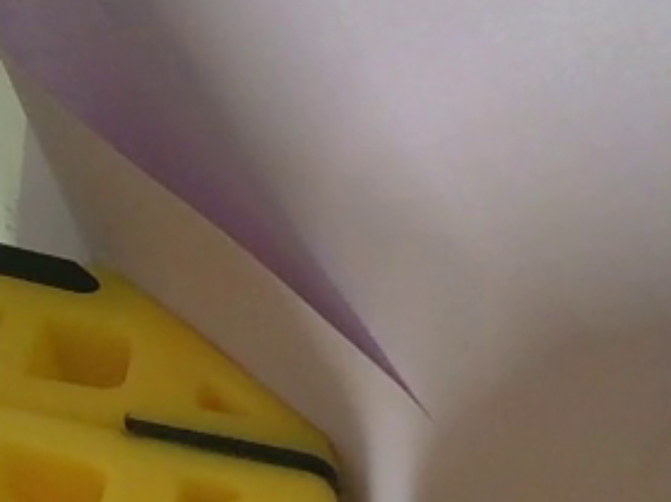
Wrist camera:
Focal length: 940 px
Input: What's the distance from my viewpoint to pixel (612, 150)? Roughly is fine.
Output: ~6 centimeters
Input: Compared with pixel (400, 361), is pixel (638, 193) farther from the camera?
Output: no
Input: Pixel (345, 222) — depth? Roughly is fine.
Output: ~9 centimeters
